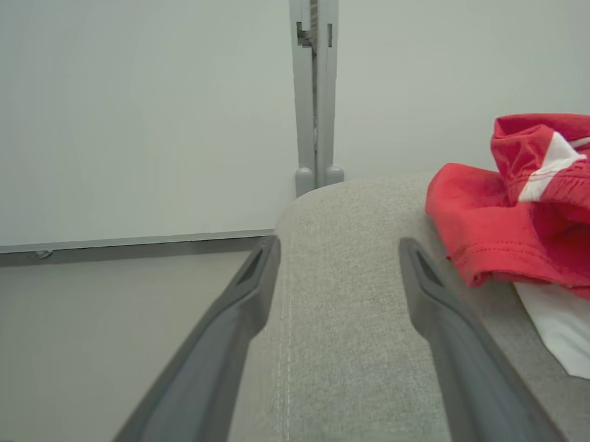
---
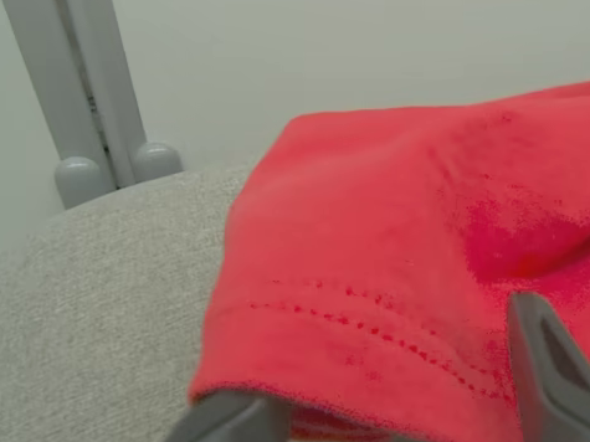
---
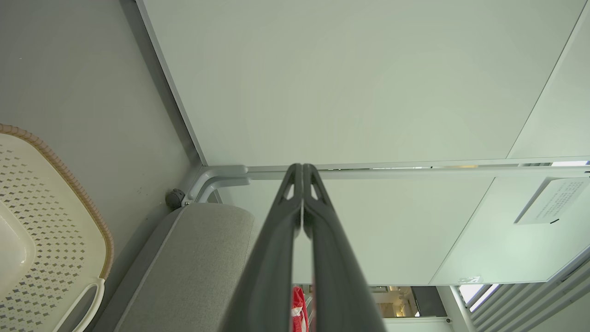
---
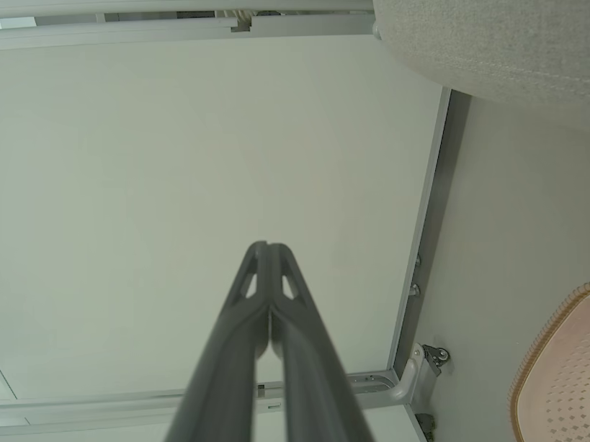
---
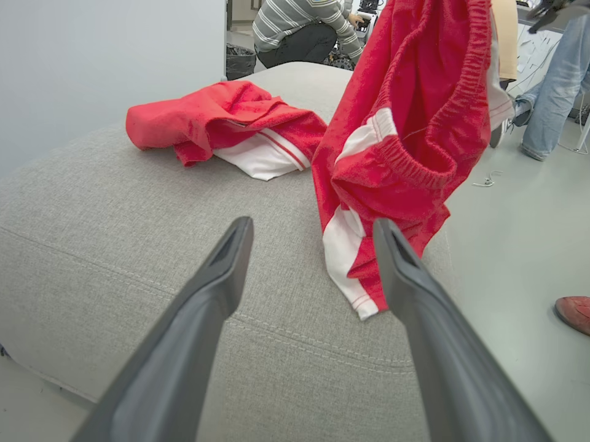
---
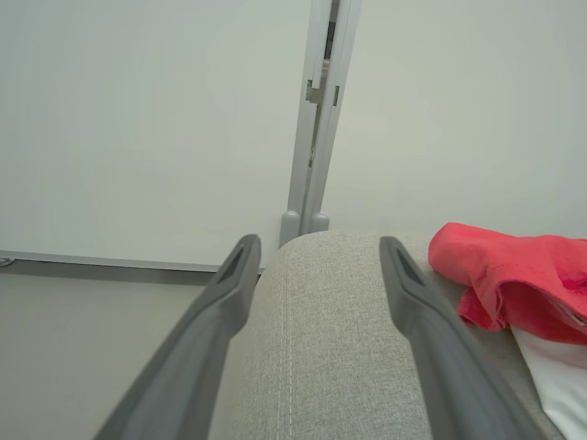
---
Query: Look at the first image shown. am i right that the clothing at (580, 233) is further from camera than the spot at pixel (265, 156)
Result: nope
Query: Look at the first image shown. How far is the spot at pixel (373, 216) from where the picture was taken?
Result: 29.1 cm
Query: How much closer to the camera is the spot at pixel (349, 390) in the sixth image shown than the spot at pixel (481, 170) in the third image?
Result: 65.9 cm
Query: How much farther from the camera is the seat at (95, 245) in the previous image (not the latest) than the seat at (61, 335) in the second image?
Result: 4.6 cm
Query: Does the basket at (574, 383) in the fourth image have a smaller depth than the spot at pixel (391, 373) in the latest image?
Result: nope
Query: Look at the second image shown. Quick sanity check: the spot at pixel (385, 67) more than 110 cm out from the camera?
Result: nope
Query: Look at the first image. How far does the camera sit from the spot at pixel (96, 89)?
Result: 55.6 cm
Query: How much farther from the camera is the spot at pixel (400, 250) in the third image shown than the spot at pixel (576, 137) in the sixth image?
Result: 58.0 cm
